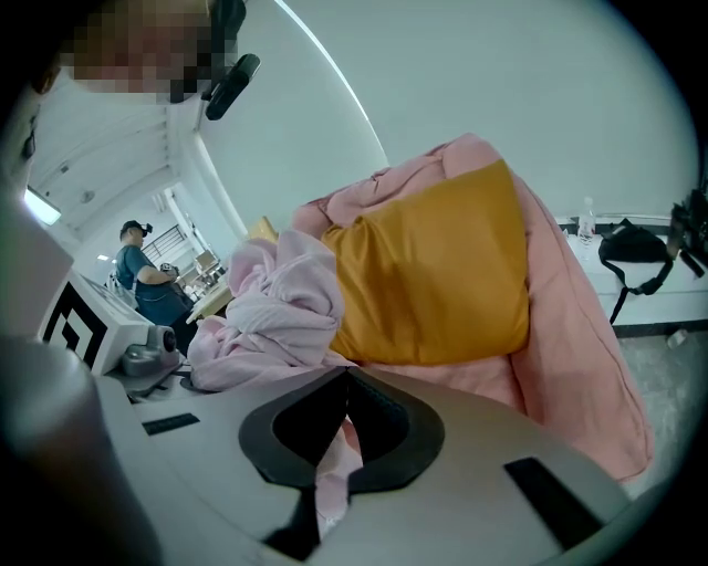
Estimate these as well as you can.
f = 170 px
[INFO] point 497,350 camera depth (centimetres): 23.5
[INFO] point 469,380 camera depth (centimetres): 26.9
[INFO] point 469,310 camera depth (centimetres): 23.4
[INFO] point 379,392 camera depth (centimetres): 7.3
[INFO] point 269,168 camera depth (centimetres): 98.0
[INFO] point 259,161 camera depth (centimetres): 98.1
